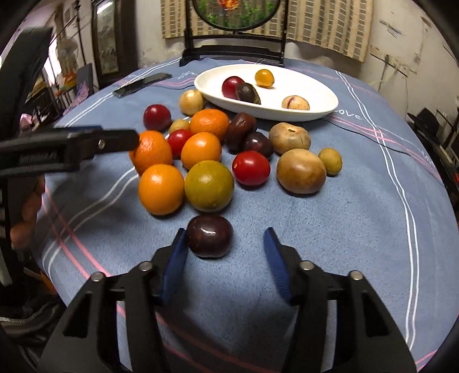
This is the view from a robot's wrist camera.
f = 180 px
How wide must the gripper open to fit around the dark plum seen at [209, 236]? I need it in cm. 2.9 cm.
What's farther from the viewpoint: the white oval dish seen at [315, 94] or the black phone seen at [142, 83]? The black phone.
